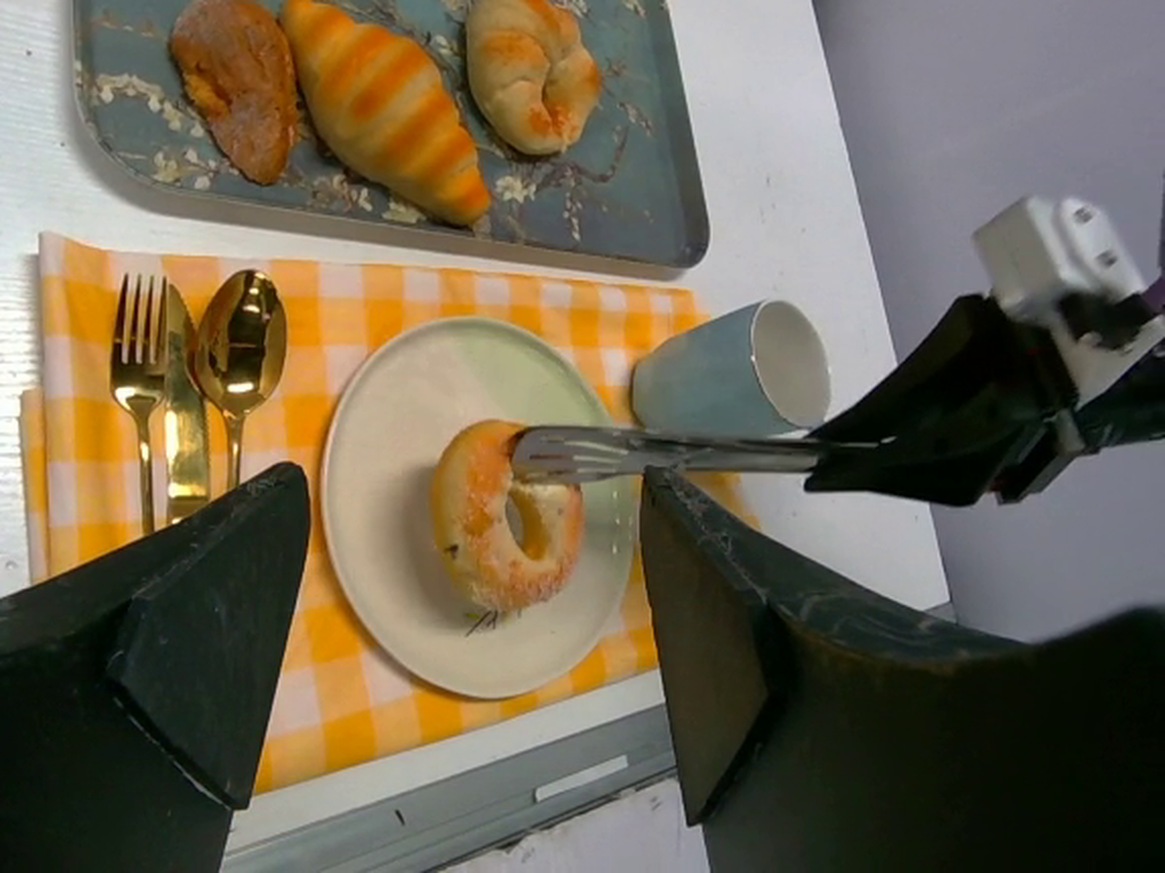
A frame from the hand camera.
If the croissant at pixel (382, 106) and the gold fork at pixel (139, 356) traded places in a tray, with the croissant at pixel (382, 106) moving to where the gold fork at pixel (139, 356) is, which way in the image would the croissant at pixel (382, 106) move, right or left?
left

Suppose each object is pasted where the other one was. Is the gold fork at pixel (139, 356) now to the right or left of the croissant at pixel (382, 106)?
right

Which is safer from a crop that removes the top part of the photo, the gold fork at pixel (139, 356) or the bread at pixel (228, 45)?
the gold fork

